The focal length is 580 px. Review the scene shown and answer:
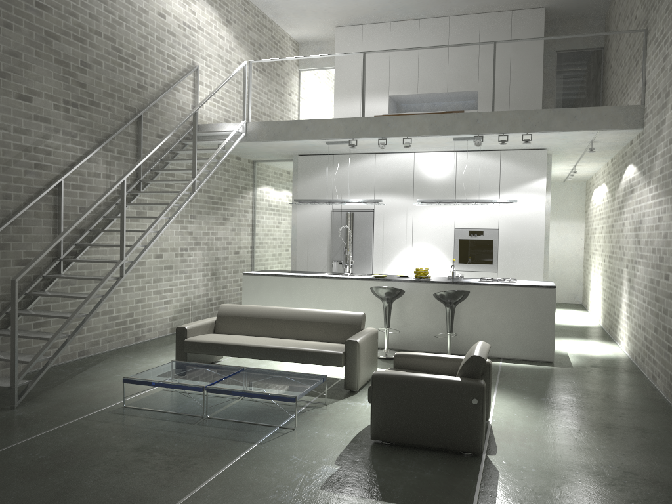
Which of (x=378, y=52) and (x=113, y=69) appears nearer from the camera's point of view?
(x=113, y=69)

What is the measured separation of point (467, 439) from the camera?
416 centimetres

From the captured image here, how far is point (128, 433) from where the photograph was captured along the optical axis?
4504 mm

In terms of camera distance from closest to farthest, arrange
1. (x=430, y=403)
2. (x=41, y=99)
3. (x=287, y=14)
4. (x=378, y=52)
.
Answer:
(x=430, y=403) < (x=41, y=99) < (x=378, y=52) < (x=287, y=14)

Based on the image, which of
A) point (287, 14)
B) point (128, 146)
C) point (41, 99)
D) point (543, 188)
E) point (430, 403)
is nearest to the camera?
point (430, 403)

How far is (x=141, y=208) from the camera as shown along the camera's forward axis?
8.12m

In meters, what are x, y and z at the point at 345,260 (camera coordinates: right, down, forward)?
(0.17, 0.15, 10.13)

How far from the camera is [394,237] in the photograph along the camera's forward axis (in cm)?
992

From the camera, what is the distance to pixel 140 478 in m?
3.69

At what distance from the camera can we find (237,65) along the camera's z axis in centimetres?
1069

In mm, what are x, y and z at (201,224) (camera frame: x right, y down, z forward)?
(-2232, -451, 9632)

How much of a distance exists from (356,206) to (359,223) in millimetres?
309

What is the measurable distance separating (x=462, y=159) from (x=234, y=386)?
6.05 meters

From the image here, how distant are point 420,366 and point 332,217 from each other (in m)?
5.46

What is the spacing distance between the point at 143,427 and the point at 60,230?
304cm

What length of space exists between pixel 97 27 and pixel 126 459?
5491 mm

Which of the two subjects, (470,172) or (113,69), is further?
(470,172)

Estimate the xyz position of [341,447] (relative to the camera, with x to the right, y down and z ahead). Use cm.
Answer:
(4, 144, 429)

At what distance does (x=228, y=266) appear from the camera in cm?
1055

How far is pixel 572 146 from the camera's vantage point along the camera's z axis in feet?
29.1

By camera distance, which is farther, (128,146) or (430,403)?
(128,146)

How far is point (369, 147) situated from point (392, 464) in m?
6.27

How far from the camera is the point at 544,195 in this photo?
30.1 ft
